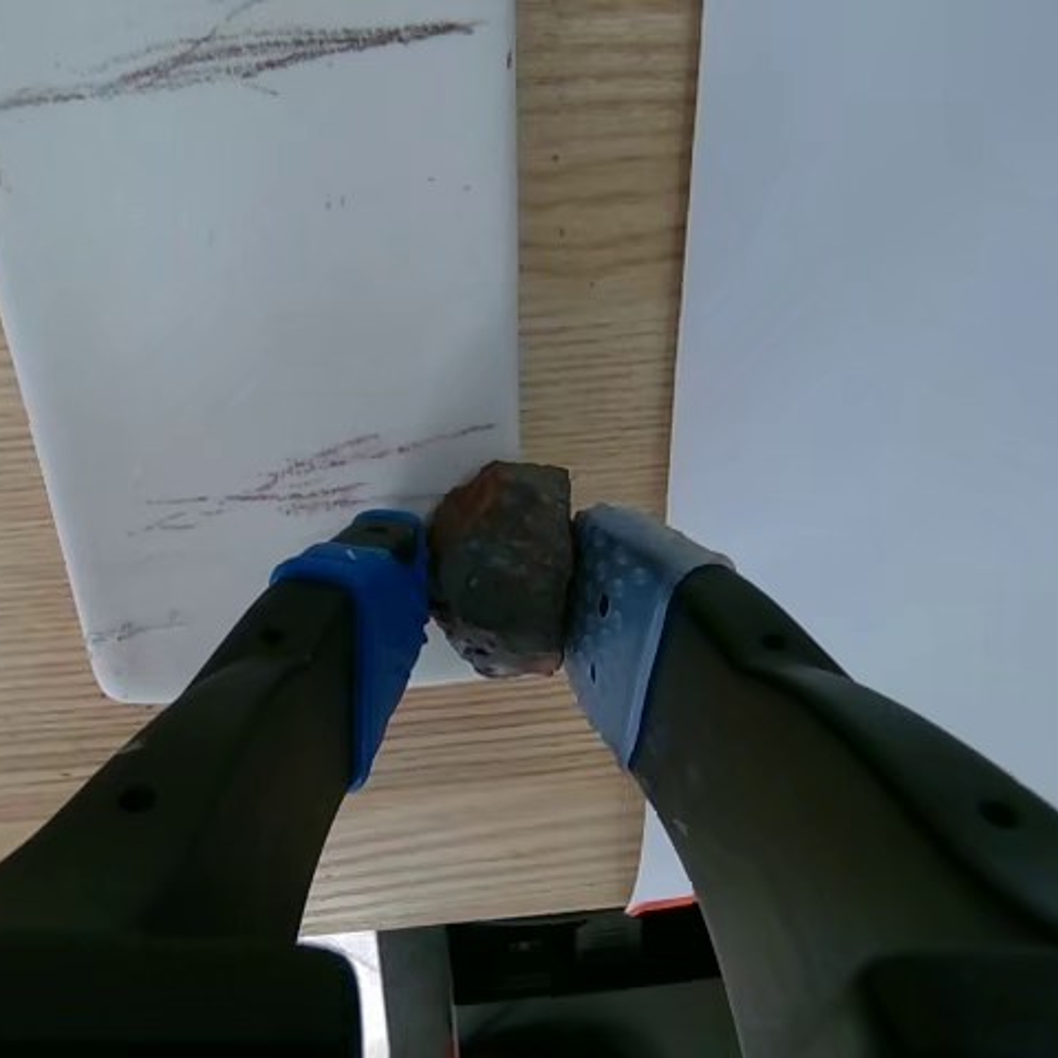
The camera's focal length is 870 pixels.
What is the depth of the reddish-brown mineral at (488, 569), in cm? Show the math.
Physical size ~ 2.1 cm
Edges: (428, 569), (571, 569)
Size in the image = 571 - 428 = 143 px
Depth = focal length * physical size / size in the image = 870 * 2.1 / 143 = 12.8 cm
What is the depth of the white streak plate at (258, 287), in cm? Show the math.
Physical size ~ 5.8 cm
Edges: (11, 351), (515, 346)
Size in the image = sqrt((515 - 11)**2 + (351 - 346)**2) = 504 px
Depth = focal length * physical size / size in the image = 870 * 5.8 / 504 = 10.0 cm
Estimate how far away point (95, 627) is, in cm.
11.6
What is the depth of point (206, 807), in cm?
7.8
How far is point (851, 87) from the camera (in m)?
0.104
